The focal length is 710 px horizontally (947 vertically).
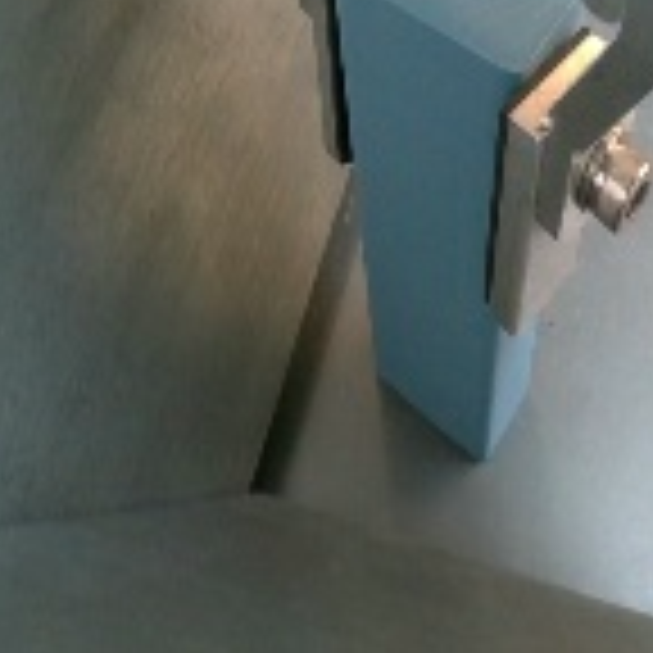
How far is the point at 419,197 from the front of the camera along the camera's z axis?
0.142m

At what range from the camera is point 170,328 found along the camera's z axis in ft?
0.584

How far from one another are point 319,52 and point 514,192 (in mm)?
49

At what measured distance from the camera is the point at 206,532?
0.523 ft

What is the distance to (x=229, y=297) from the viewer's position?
0.189 metres

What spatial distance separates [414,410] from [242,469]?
1.91 inches

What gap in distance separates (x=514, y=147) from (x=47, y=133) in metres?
0.111

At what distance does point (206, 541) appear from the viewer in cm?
15.6

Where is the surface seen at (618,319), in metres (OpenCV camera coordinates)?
(0.085, -0.002, 0.199)

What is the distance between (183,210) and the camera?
0.611 feet

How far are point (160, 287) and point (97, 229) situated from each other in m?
0.018

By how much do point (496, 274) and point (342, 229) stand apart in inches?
3.83

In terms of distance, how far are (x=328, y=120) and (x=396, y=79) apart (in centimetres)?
3.1

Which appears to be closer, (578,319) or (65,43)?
(65,43)

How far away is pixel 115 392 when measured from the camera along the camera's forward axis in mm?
167

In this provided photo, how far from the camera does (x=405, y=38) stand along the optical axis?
12.0 cm

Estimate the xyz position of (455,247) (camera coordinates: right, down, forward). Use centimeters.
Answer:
(2.6, -1.2, 14.2)

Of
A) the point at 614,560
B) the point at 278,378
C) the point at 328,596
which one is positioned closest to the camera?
the point at 328,596

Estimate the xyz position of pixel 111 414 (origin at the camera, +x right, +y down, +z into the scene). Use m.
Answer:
(-0.048, 0.015, 0.165)

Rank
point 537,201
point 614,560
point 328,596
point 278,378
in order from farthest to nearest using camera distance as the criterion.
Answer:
point 278,378, point 614,560, point 328,596, point 537,201

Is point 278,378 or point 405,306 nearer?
point 405,306

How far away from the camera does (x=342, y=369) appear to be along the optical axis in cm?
20.5

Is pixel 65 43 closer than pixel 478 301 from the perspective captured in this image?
No
